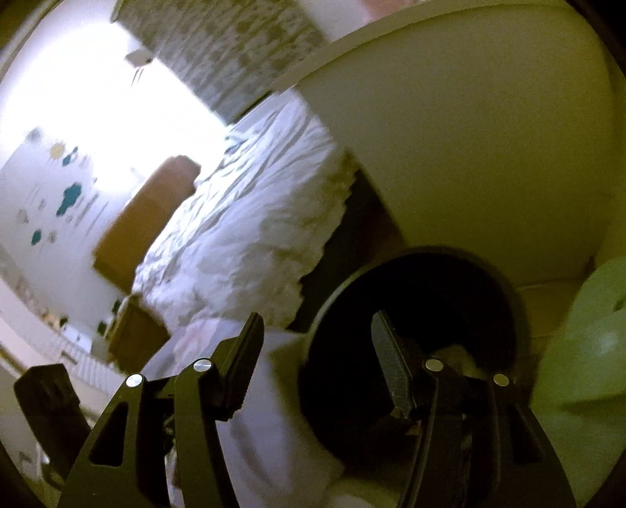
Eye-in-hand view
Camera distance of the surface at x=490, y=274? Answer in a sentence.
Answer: Along the camera's viewing axis, the surface at x=490, y=274 is 215 mm out.
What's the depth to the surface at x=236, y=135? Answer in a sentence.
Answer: In this image, the depth of the surface at x=236, y=135 is roughly 1936 mm.
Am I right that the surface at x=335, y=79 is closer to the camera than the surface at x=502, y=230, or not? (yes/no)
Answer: Yes
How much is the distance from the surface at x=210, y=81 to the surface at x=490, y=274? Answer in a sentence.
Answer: As the crow flies, the surface at x=210, y=81 to the surface at x=490, y=274 is 2210 mm.
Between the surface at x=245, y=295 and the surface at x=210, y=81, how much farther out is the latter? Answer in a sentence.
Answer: Behind the surface at x=245, y=295, at a greater camera distance, sits the surface at x=210, y=81, by 892 mm.
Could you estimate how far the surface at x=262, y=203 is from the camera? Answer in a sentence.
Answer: From where the picture was taken, the surface at x=262, y=203 is about 756 mm away.
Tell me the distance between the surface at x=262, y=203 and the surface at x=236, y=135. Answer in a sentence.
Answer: Measured point to point, the surface at x=262, y=203 and the surface at x=236, y=135 are 1628 mm apart.
